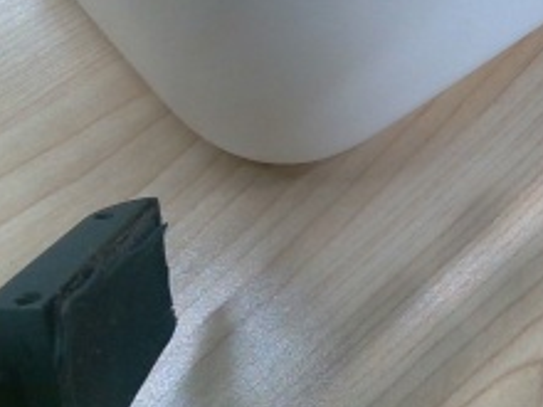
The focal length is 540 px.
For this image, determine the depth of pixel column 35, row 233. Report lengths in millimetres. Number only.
142
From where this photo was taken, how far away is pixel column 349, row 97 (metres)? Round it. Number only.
0.11
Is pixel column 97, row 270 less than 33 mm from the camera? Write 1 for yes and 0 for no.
0
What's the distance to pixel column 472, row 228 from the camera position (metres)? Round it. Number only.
0.13
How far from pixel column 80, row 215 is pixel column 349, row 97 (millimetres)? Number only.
76
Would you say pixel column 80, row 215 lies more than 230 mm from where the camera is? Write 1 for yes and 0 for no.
0
